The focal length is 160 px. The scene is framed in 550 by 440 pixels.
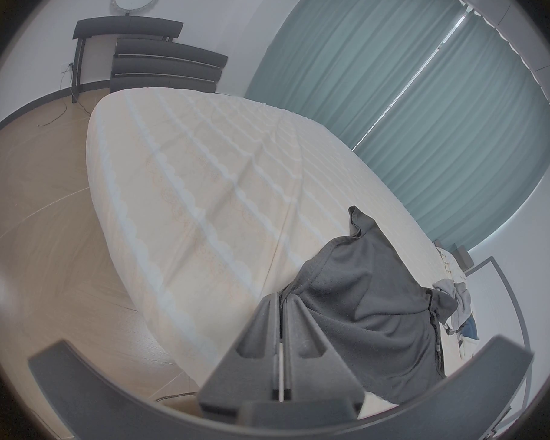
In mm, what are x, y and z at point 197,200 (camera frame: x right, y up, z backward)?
(-96, 24, -182)

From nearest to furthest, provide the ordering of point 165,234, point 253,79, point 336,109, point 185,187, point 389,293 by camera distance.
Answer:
point 165,234, point 185,187, point 389,293, point 336,109, point 253,79

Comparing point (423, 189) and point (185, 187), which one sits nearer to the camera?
point (185, 187)

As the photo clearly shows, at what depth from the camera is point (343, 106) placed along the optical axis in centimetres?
125.3

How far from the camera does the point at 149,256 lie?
12.4 centimetres

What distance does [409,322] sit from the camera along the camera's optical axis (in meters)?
0.230

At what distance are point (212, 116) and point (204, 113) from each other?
23 millimetres

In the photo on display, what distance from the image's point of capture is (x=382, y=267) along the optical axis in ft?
0.977

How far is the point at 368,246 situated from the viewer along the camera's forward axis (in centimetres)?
30.1

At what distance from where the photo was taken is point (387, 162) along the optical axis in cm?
124.1

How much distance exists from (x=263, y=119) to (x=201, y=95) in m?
0.213

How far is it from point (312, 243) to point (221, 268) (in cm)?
14.0

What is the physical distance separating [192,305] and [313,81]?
6.548 ft

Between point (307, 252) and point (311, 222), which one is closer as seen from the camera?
point (307, 252)

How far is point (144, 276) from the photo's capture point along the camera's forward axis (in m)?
0.115

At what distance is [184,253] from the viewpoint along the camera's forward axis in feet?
0.466

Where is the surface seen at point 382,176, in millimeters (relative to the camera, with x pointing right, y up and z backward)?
(1057, 429, -1320)

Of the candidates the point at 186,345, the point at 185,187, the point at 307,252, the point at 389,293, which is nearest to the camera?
the point at 186,345

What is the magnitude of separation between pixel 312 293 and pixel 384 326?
16.7cm

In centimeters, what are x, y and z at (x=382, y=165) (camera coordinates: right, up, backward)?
(104.5, 52.9, -127.8)

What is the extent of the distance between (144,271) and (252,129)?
1.299 feet

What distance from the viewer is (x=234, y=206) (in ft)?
0.677

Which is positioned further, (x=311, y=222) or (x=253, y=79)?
(x=253, y=79)
